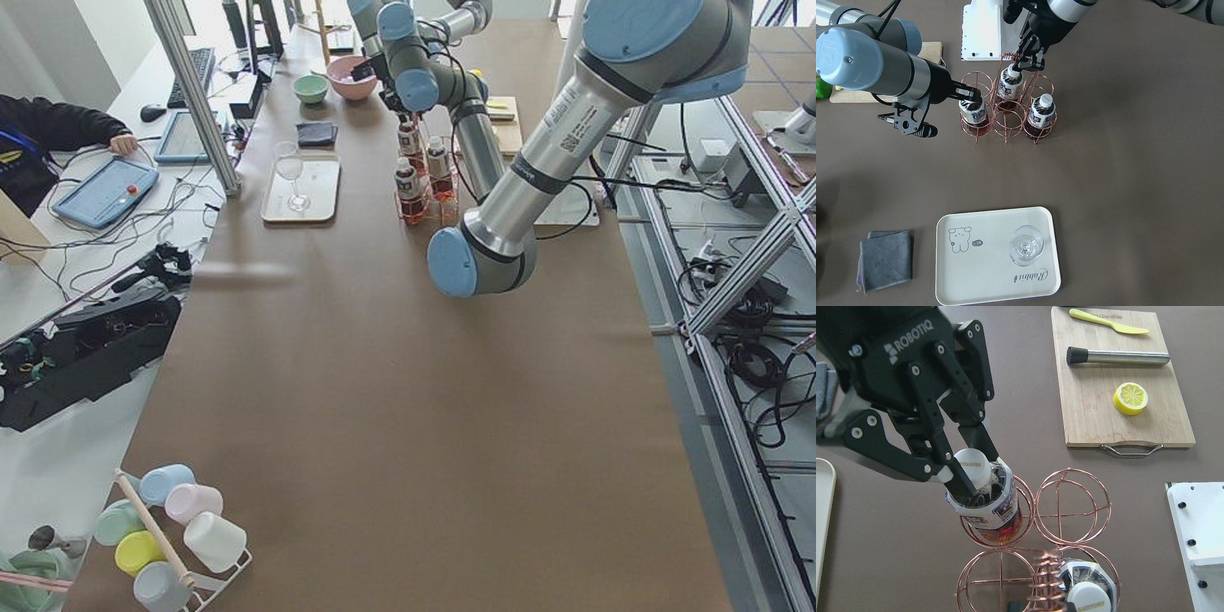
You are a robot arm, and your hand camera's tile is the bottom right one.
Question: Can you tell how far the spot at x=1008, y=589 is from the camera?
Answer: around 0.422 meters

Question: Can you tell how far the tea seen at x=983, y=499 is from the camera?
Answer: around 0.260 meters

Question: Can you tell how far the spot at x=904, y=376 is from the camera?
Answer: around 0.140 meters

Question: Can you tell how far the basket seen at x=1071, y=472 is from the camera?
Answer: around 0.505 meters

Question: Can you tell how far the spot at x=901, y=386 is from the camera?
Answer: around 0.139 meters

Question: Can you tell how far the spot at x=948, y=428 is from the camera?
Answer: around 0.514 meters

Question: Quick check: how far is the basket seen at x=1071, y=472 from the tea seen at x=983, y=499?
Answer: around 0.273 meters

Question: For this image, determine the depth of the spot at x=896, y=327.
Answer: around 0.131 meters

